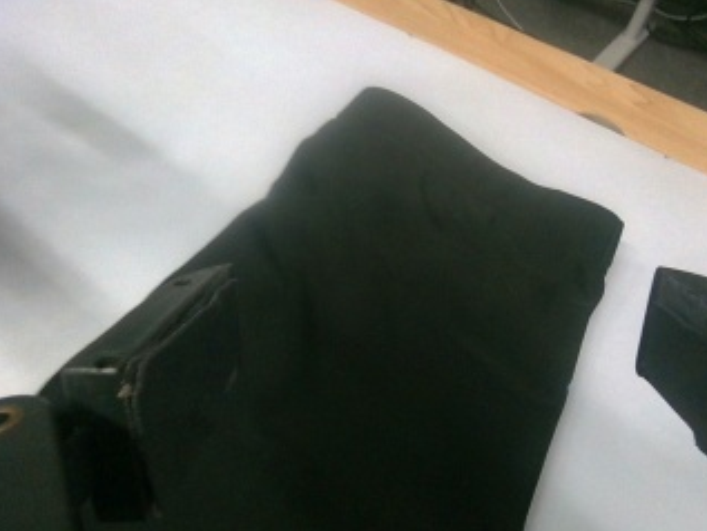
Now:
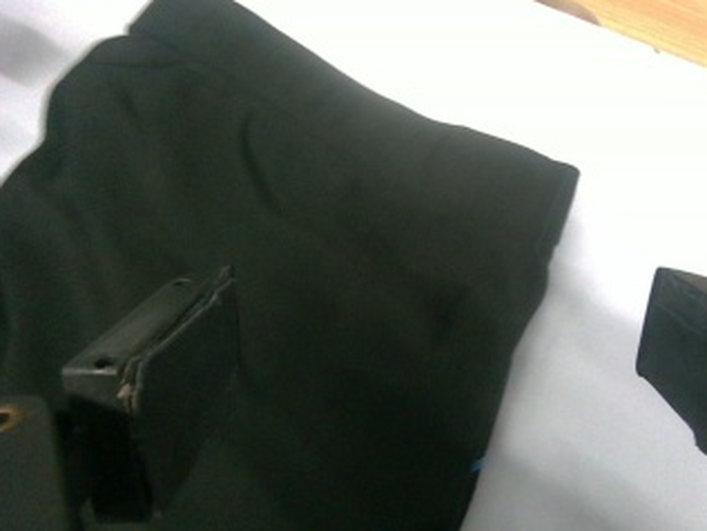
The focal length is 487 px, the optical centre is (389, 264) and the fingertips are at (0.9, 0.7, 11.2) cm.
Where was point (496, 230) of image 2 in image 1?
[579, 254]
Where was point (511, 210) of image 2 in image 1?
[588, 244]
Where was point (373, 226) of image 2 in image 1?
[507, 248]
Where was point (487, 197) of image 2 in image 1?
[574, 235]
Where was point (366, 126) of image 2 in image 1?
[500, 184]
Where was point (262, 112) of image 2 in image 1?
[434, 171]
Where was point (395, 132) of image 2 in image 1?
[518, 190]
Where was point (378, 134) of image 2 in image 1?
[512, 193]
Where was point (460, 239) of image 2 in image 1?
[559, 258]
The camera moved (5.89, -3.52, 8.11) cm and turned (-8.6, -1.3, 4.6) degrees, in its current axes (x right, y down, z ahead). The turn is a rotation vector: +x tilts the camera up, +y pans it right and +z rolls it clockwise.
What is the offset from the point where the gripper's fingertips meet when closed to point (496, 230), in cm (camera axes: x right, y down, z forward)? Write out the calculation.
Same point in image 1: (579, 254)
Lens distortion: small
Without the rotation = (579, 254) rotated by (8.6, 1.3, -4.6) degrees = (591, 164)
Shift in x = 591 − 496 = 95 px
Pixels from centre = 591 − 389 = 202 px
Depth = (focal length × move right − pixels from centre × move ahead) / shift = (487 × 5.89 − 202 × 8.11) / 95 = (2868.43 − 1638.22) / 95 = 1230.21 / 95 = 12.9 cm
Right of the camera = (x − centre x) × depth / focal length = (496 − 389) × 12.9 / 487 = 2.8 cm
Down from the camera = (y − centre y) × depth / focal length = (230 − 264) × 12.9 / 487 = -0.9 cm
From the fingertips = (right, down, depth) − fingertips = (2.8, -0.9, 12.9) − (0.9, 0.7, 11.2) = (1.9, -1.6, 1.7) cm
Between the fingers? no
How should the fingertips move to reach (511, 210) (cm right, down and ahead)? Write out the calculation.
Same point in image 1: (588, 244)
Lens distortion: small
Without the rotation = (588, 244) rotated by (8.6, 1.3, -4.6) degrees = (600, 152)
Shift in x = 600 − 511 = 89 px
Pixels from centre = 600 − 389 = 211 px
Depth = (focal length × move right − pixels from centre × move ahead) / shift = (487 × 5.89 − 211 × 8.11) / 89 = (2868.43 − 1711.21) / 89 = 1157.22 / 89 = 13.0 cm
Right of the camera = (x − centre x) × depth / focal length = (511 − 389) × 13.0 / 487 = 3.3 cm
Down from the camera = (y − centre y) × depth / focal length = (210 − 264) × 13.0 / 487 = -1.4 cm
From the fingertips = (right, down, depth) − fingertips = (3.3, -1.4, 13.0) − (0.9, 0.7, 11.2) = (2.4, -2.1, 1.8) cm
Between the fingers? no
